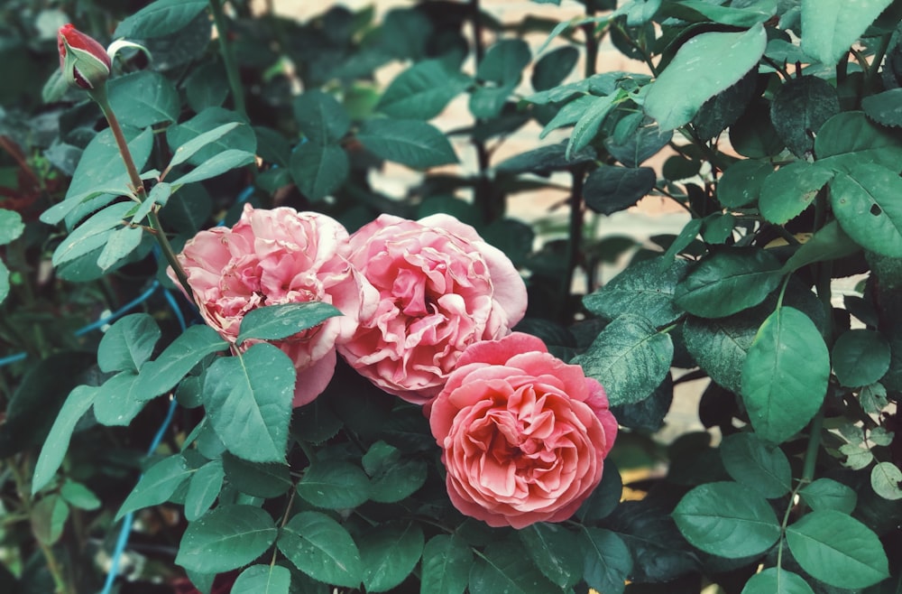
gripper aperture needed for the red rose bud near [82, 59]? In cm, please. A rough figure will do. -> The red rose bud near [82, 59]: about 2 cm.
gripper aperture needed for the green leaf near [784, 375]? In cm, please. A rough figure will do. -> The green leaf near [784, 375]: about 4 cm.
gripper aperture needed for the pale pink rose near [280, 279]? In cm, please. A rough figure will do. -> The pale pink rose near [280, 279]: about 9 cm.
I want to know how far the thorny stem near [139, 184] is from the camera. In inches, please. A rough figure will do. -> It's about 23 in away.
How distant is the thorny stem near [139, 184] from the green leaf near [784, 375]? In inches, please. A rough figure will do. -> About 13 in.
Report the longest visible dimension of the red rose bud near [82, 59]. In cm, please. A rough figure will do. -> Around 3 cm, longest side.
